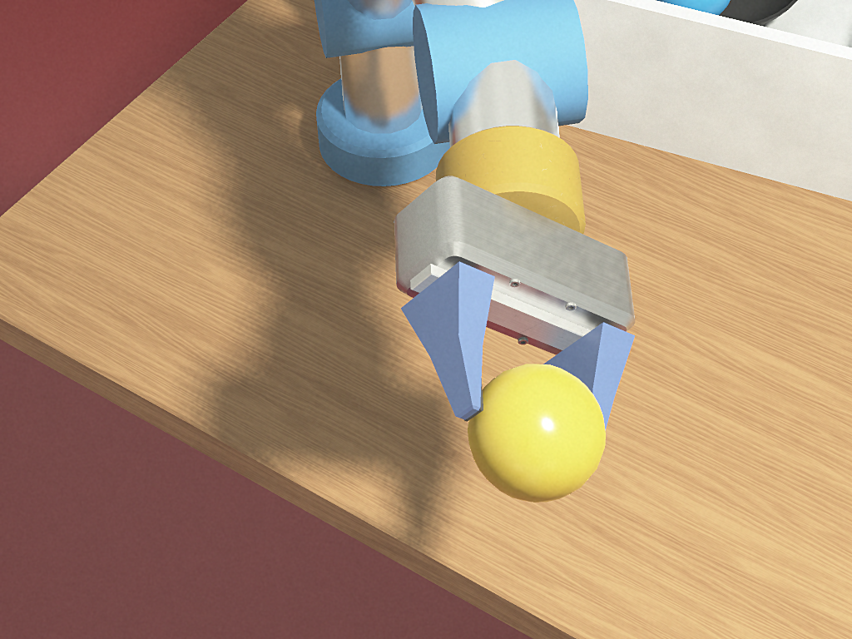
### Is pixel (477, 216) nearer to the point the photo was taken from than pixel (336, 22)? Return a boolean.
true

### Verify: pixel (369, 136) has smaller depth from the camera than pixel (482, 199). Return a boolean.
false

### What's the extra depth of pixel (285, 609) beyond pixel (597, 479)? Report lengths in centimetres. Just the number.
98.0

### Estimate depth: pixel (165, 327). Report lengths in centimetres. Just the number.
111.0

### Straight-line distance, pixel (477, 216) to pixel (482, 199)? Report lengths in centimetres. Just the number.
1.3

